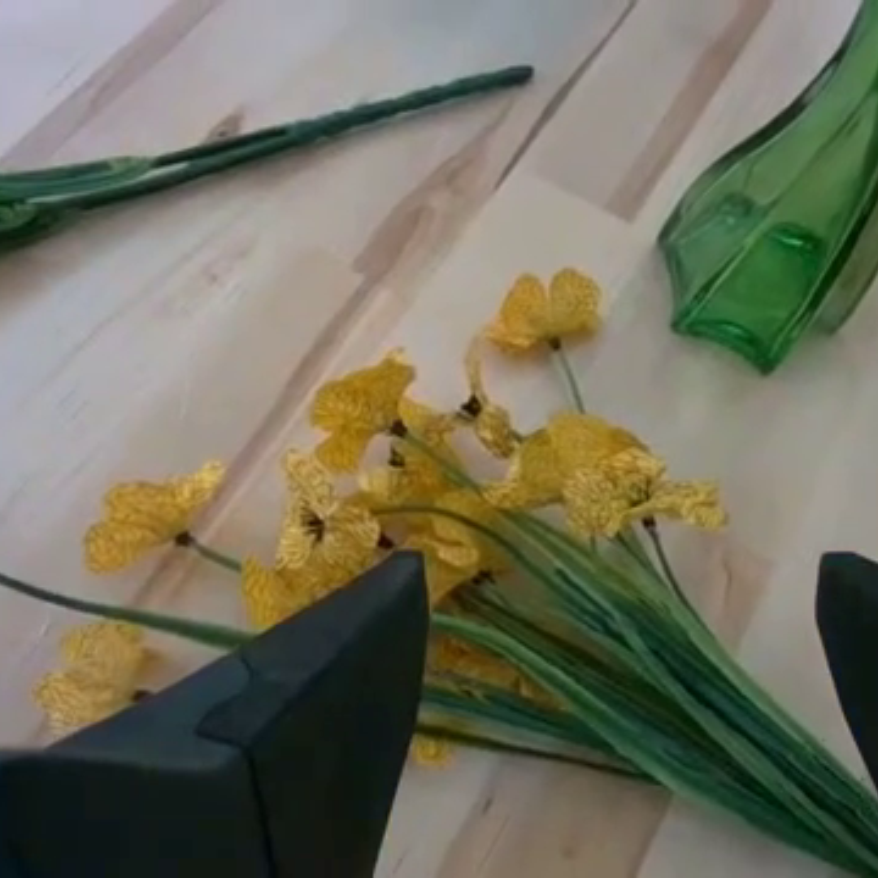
Q: Which way, left or right, is the wrong direction to pan the camera to centre the vase near 779,230?
A: Left
Q: In the camera image, the vase near 779,230 is present on which side of the stem near 557,349: left or right?
A: Right
